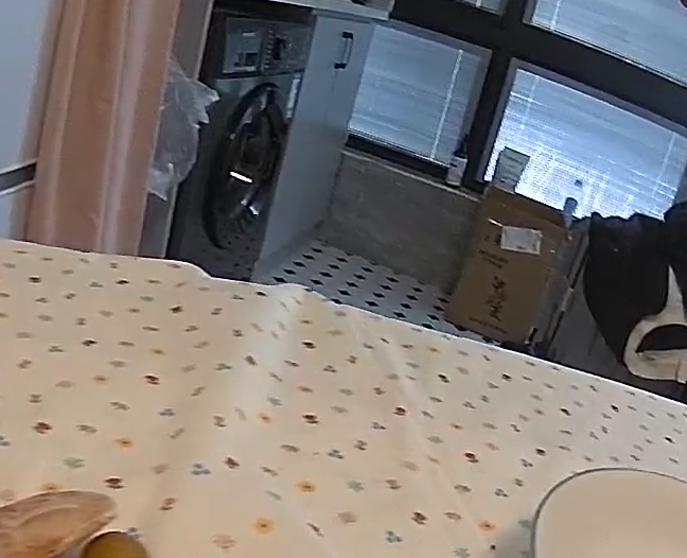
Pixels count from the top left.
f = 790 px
- Depth of point (11, 292) from the viewer?
a: 0.9 feet
b: 1.4 feet
- b
- Where along the depth axis is point (465, 171), counting from the camera?
a: 9.3 feet
b: 16.1 feet
- a
- I need to know: is point (172, 193) nearer the camera than point (172, 408) is?
a: Yes
b: No
- b
